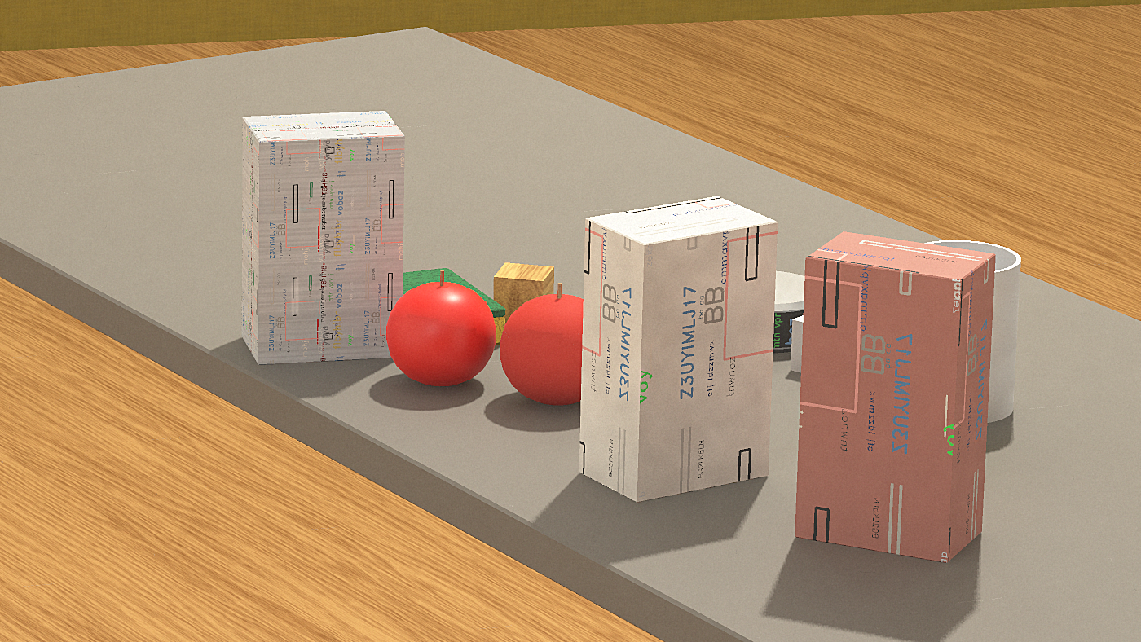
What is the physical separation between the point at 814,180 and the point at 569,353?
3027 millimetres

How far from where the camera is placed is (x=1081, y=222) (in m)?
6.224

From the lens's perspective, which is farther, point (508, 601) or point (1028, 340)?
point (508, 601)

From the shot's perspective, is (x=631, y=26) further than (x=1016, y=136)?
Yes

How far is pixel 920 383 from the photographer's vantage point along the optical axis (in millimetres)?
3112

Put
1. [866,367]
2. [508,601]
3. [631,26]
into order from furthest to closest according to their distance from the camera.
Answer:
1. [631,26]
2. [508,601]
3. [866,367]

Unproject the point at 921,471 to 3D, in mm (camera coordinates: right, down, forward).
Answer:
(211, 90, 3127)

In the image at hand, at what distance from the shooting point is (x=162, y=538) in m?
5.106

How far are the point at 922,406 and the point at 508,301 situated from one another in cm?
51.6

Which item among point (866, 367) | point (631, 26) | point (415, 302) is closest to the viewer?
point (866, 367)

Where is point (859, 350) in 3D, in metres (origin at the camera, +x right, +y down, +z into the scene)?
(0.173, 0.018, 3.123)

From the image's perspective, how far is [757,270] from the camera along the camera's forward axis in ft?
10.602

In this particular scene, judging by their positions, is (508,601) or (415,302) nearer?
(415,302)

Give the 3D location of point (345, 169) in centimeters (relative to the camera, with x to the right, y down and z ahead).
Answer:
(-14.9, -10.0, 344.4)

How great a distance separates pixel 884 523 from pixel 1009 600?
0.105 m

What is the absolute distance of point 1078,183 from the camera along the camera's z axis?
20.951ft

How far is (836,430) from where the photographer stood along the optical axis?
10.313 feet

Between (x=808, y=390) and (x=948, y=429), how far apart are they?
0.091 metres

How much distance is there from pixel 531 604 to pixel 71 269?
4.470 ft

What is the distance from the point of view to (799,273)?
3699 mm

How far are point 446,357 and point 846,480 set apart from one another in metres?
0.362

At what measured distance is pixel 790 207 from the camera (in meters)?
3.857

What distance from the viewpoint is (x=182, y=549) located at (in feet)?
16.662
